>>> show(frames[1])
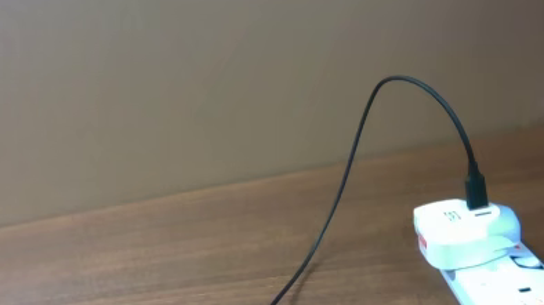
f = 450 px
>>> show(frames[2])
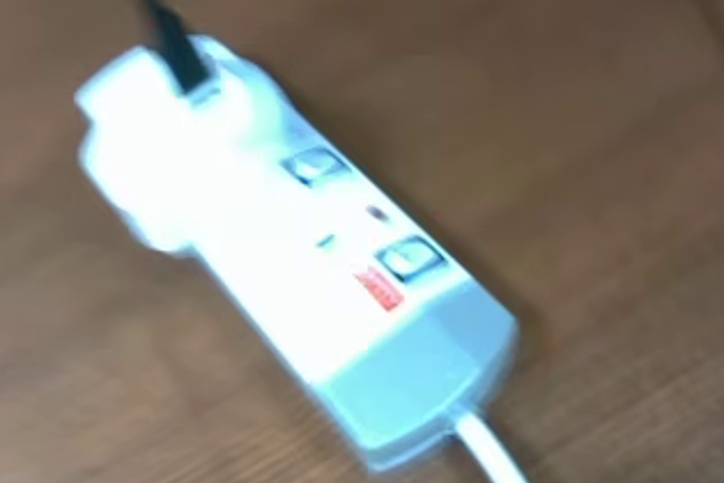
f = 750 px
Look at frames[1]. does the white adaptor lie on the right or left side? Right.
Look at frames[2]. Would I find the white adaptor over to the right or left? Left.
